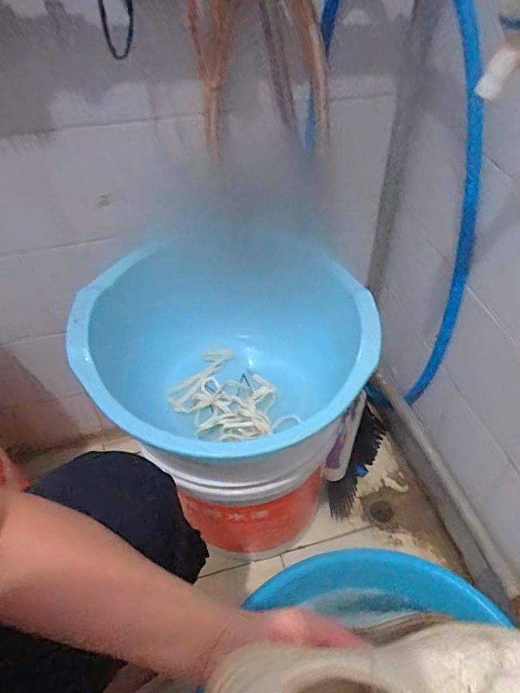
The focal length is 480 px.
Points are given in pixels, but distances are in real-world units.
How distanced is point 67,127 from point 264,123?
0.25 m

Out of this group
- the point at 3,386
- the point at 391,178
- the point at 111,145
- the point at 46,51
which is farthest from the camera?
the point at 3,386

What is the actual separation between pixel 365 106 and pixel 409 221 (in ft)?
0.55

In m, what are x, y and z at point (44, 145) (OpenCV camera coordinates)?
(-0.268, -0.244, 0.671)

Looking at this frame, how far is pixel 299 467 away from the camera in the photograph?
605 mm

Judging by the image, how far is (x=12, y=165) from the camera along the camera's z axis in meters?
0.68

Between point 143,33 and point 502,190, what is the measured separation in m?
0.41

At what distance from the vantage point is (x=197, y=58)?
0.62 metres

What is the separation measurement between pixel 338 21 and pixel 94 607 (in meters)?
0.69

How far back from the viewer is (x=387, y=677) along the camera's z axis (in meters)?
0.23

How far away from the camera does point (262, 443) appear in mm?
492

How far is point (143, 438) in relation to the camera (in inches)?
19.61

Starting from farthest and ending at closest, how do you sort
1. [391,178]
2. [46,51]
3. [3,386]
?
[3,386]
[391,178]
[46,51]

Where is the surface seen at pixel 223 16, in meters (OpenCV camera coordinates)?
(-0.036, -0.351, 0.588)

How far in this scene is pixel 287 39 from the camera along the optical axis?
627 mm

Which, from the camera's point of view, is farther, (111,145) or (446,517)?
(446,517)

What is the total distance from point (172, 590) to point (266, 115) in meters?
0.61

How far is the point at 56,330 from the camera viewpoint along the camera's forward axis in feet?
2.71

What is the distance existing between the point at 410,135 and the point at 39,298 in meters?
0.59

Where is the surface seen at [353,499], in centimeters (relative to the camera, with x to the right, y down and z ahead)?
(18.7, 30.8, 90.0)

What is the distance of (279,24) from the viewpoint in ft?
1.99

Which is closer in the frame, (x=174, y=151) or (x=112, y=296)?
(x=112, y=296)
